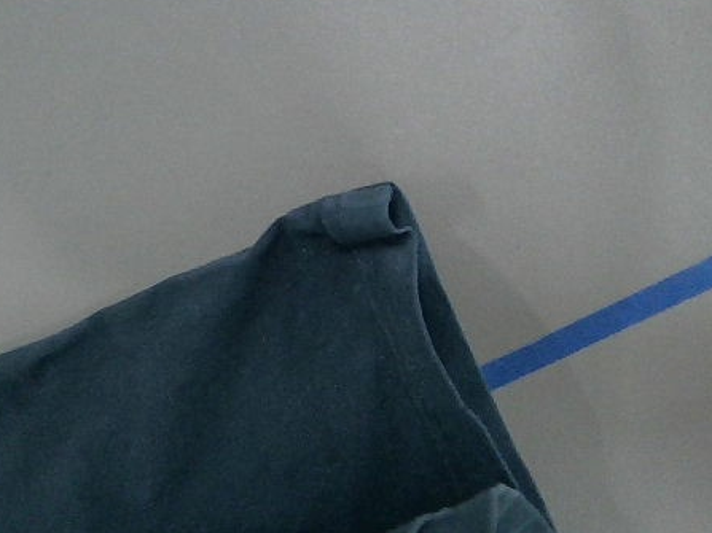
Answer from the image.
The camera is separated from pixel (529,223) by 0.241 m.
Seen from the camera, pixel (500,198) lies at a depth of 0.240 m.
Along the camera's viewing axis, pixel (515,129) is 0.234 m out.
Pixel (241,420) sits 0.260 m from the camera.
